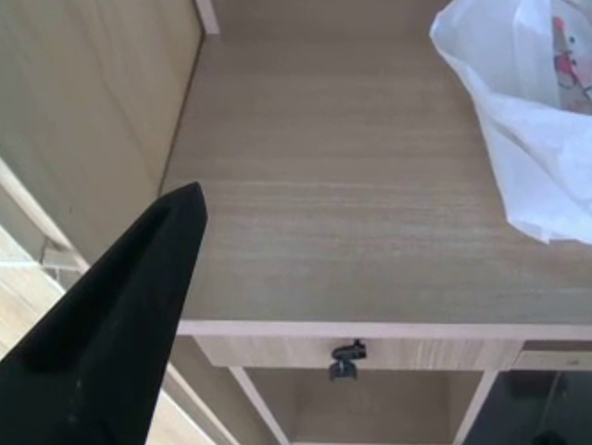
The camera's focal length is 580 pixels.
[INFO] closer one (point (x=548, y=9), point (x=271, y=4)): Point (x=548, y=9).
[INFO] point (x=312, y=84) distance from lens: 57.3 cm.
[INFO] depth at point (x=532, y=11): 53.9 cm.
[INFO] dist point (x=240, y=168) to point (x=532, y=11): 30.8 cm.
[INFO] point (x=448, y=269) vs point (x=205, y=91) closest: Point (x=448, y=269).
